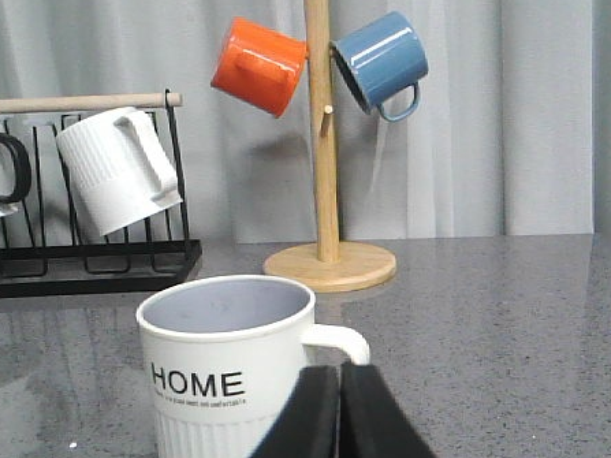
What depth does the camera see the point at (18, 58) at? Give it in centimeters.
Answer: About 76.9cm
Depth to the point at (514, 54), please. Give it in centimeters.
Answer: About 68.0cm
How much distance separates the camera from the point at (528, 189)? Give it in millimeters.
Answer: About 715mm
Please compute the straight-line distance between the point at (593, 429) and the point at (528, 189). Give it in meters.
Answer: About 0.395m
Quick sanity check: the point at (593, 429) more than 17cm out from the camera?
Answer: Yes
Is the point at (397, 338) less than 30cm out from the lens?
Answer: No
